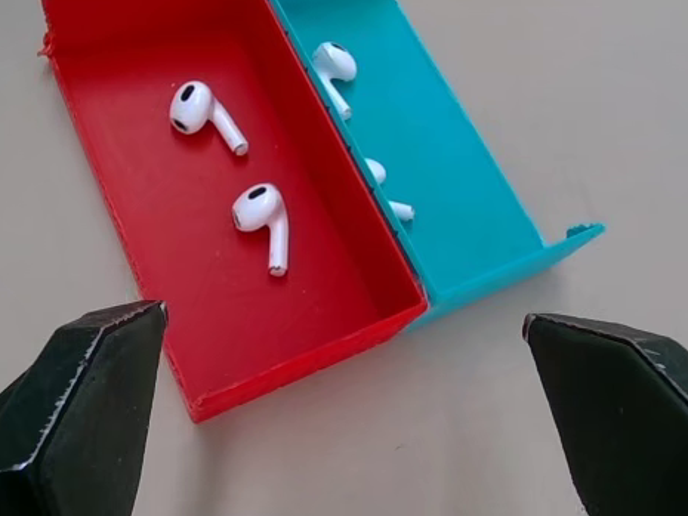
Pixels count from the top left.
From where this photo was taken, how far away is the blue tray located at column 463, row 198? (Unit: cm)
23.2
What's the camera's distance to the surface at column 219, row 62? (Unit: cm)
23.1
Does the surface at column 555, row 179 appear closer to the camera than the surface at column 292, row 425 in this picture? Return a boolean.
false
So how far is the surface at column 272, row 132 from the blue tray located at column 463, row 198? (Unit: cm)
7.8
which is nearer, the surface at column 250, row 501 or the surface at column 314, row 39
surface at column 250, row 501
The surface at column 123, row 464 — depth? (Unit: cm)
7.4
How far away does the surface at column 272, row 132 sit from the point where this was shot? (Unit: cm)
22.4
